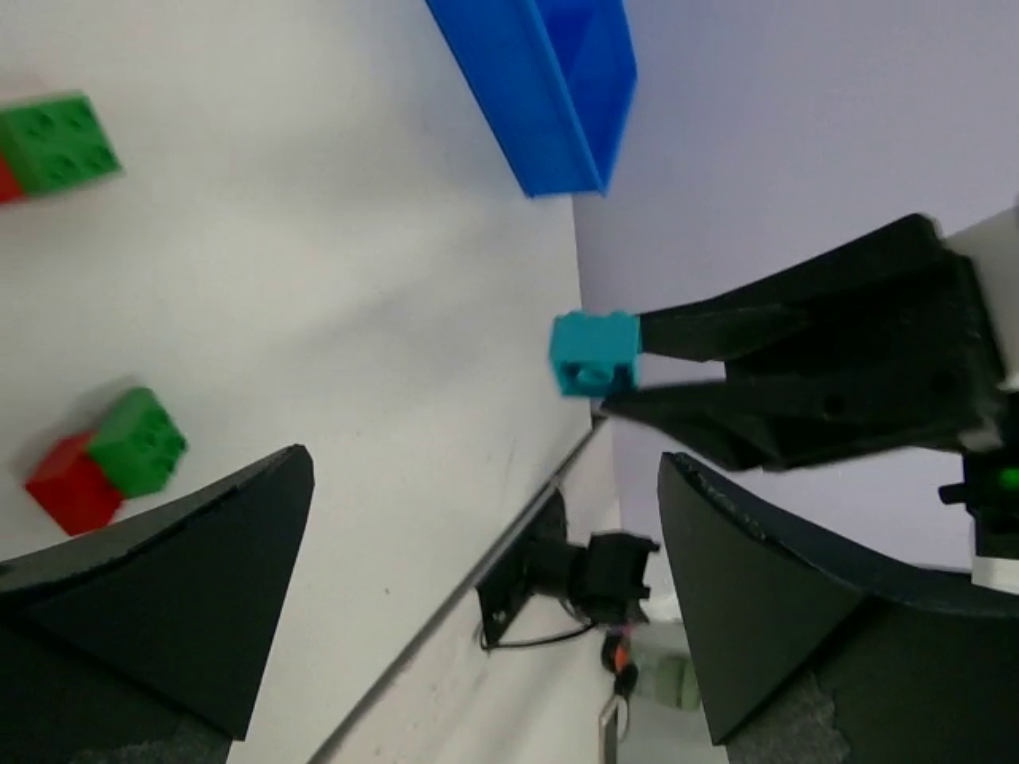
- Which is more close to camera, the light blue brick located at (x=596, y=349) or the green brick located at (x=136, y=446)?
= light blue brick
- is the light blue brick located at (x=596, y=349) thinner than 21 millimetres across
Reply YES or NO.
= NO
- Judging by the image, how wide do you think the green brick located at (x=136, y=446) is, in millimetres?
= 38
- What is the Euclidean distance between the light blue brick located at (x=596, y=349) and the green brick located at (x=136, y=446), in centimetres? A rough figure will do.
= 20
